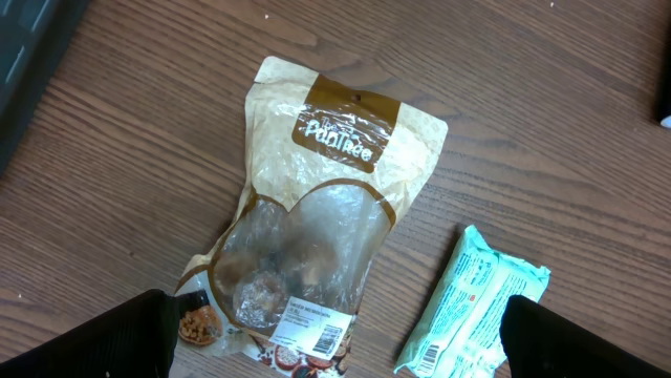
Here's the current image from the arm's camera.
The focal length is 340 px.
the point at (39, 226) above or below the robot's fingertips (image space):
above
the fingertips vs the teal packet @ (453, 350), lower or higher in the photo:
higher
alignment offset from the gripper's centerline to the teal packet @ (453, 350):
right 9.0 cm / down 15.3 cm
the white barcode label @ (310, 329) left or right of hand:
left
